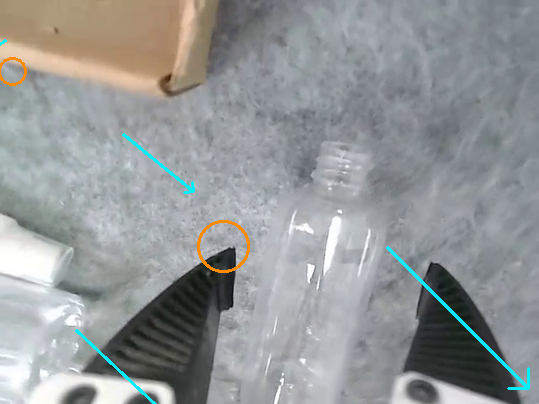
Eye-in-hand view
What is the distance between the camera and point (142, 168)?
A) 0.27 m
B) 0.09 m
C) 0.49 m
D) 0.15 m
D
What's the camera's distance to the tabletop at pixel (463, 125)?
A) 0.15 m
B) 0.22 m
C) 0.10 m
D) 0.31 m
A
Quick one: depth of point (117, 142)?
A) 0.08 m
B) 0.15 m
B
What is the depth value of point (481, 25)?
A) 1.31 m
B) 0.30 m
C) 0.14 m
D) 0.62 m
C
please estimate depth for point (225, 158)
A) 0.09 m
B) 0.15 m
B
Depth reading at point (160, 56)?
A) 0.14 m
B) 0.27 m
A
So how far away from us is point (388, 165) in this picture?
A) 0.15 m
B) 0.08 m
A
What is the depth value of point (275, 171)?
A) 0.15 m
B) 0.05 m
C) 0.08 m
A
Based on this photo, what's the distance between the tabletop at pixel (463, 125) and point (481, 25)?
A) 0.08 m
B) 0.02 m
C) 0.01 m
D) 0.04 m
D
